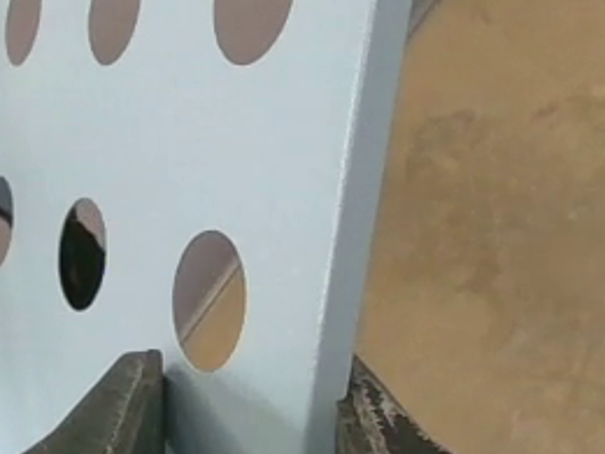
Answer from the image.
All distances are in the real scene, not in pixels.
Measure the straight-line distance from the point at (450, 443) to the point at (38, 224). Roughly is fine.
That's roughly 20 inches.
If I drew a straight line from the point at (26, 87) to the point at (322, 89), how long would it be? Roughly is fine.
Just about 4 inches.
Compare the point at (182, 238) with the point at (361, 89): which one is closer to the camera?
Going with the point at (361, 89).
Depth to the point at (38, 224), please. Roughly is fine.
8 inches from the camera.
